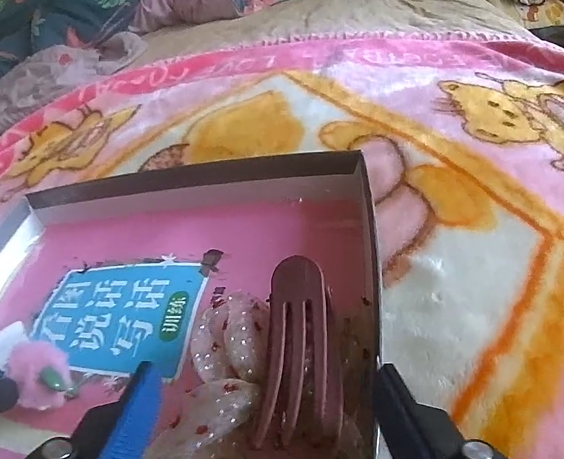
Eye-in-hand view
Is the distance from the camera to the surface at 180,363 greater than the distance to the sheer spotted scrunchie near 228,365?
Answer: Yes
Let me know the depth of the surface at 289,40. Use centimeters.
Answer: The z-distance from the camera to the surface at 289,40 is 63.1 cm.
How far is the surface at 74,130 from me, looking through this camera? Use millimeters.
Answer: Seen from the camera, the surface at 74,130 lies at a depth of 515 mm.
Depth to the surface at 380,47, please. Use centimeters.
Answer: The surface at 380,47 is at a depth of 54.0 cm.
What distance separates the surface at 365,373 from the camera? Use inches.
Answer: In this image, the depth of the surface at 365,373 is roughly 5.8 in.
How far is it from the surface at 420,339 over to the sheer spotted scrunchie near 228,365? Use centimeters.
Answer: Measured in 3D, the distance from the surface at 420,339 to the sheer spotted scrunchie near 228,365 is 9.5 cm.
